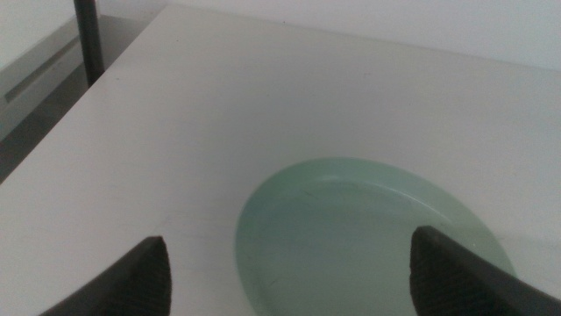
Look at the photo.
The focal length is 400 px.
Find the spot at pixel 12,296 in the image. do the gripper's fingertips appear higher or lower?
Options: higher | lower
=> higher
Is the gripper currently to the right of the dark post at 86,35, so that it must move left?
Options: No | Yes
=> Yes
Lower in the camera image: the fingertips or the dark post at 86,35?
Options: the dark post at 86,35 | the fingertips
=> the fingertips
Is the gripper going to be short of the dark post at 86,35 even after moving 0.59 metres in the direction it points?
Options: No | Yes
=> No
